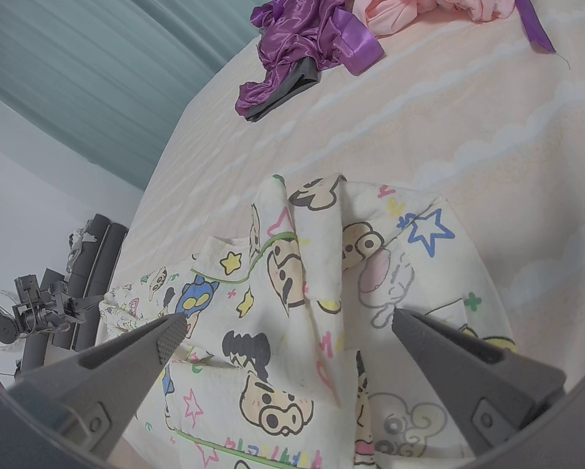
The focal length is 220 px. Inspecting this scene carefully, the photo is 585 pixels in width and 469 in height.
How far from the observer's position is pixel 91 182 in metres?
1.522

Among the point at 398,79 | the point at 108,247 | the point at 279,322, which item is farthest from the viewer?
the point at 108,247

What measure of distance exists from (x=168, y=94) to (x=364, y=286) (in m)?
1.823

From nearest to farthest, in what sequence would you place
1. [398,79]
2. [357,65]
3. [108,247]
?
[398,79]
[357,65]
[108,247]

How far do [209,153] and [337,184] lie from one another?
360mm

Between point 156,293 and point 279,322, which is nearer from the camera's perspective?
point 279,322

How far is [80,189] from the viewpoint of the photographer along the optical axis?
143.0 centimetres

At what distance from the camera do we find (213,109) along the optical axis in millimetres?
553

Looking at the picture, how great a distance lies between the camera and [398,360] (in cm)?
9.6

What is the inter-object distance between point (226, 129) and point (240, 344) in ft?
1.279

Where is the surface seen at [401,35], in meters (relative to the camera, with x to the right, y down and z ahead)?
(0.132, -0.225, 0.178)

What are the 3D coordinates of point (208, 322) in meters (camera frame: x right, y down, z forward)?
(-0.062, 0.067, 0.155)

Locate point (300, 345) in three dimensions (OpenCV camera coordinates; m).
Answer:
(0.004, 0.049, 0.093)

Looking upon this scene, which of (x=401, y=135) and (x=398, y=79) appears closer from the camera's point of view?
(x=401, y=135)

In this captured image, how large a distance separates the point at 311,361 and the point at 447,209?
0.335 ft

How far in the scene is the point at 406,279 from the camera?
109 mm

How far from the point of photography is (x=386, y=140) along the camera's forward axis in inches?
5.89

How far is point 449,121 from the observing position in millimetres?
119

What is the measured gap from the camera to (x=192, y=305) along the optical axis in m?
0.179

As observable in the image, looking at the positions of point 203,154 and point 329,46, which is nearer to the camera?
point 329,46

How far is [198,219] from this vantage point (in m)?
0.296

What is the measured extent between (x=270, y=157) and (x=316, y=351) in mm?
210

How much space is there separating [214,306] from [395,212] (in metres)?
0.145
